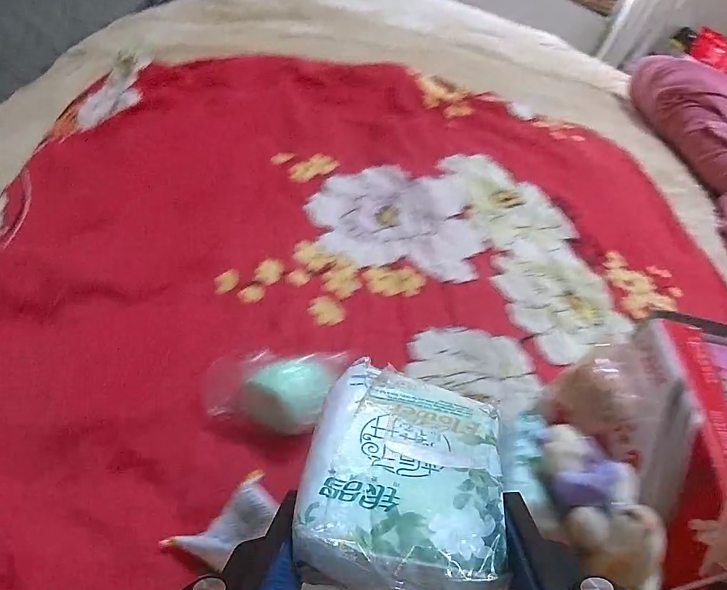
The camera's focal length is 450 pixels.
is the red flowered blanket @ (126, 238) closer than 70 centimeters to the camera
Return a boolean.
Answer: True
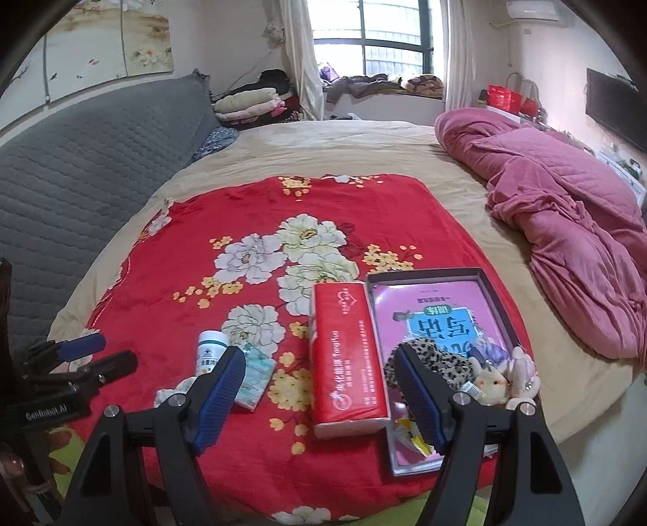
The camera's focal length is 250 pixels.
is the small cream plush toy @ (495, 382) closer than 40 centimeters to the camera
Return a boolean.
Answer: True
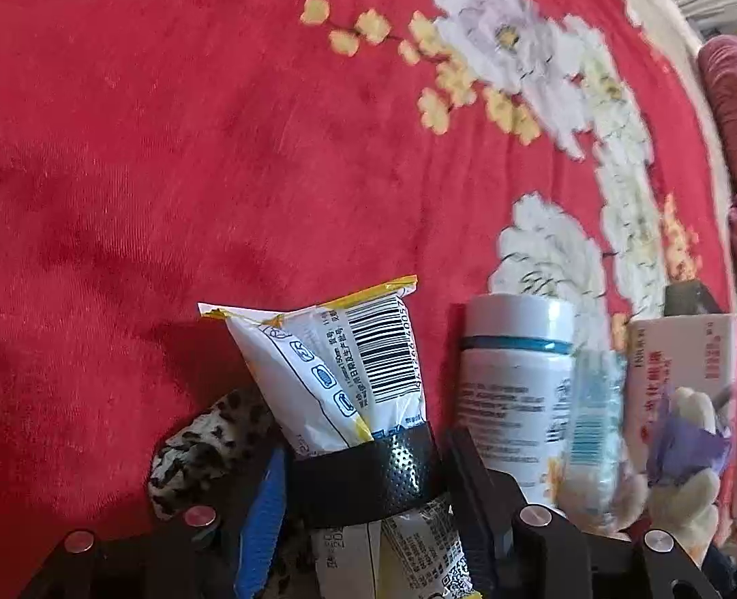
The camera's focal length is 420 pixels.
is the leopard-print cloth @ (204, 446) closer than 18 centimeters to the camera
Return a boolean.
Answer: True
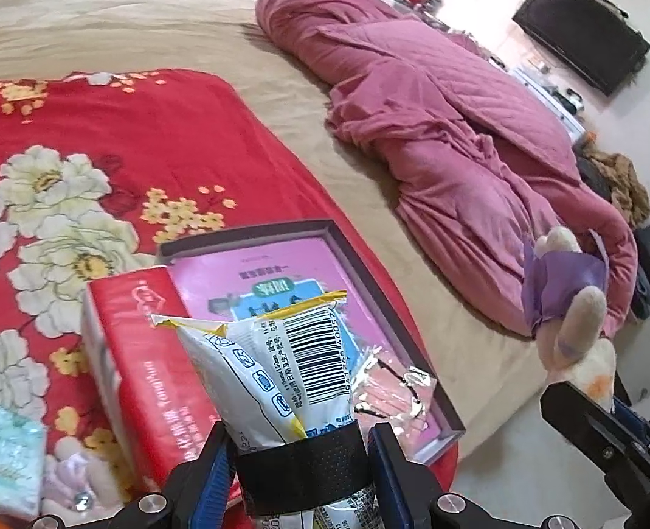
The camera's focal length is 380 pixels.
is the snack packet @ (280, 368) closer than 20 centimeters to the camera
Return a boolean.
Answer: True
